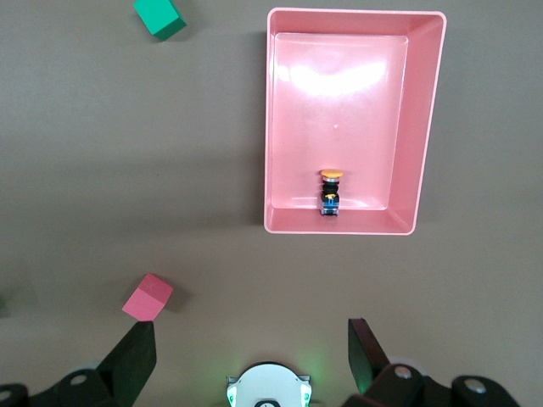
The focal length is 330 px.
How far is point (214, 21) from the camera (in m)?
0.52
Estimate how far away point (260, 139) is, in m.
0.58
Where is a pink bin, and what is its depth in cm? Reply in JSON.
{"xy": [353, 72], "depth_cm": 54.2}
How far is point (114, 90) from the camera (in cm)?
55.3
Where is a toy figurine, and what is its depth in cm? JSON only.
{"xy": [328, 203], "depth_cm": 58.2}
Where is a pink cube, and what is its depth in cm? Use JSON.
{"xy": [151, 294], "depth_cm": 60.9}
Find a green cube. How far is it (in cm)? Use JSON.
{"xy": [163, 20], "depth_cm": 47.6}
